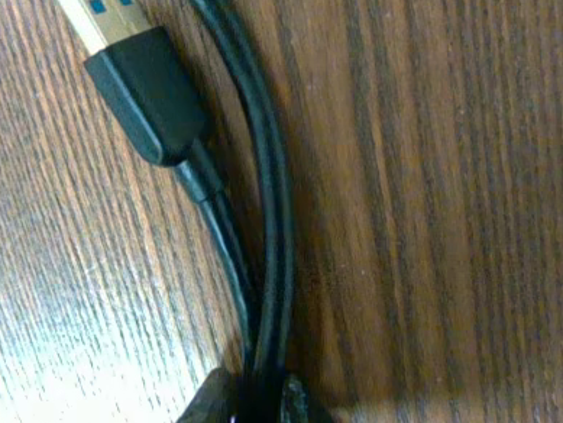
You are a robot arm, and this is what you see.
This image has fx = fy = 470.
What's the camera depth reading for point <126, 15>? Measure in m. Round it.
The depth is 0.08 m.
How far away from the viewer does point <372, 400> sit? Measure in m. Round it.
0.10 m, roughly.
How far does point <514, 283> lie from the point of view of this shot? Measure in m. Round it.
About 0.10 m from the camera.
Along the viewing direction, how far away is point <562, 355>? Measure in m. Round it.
The depth is 0.10 m.
